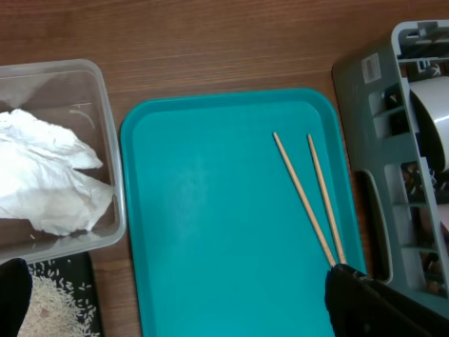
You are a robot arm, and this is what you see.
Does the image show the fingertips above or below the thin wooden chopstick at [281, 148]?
below

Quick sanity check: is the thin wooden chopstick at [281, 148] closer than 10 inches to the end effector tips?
no

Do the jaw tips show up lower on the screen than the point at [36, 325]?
no

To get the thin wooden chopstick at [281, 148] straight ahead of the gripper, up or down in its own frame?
down

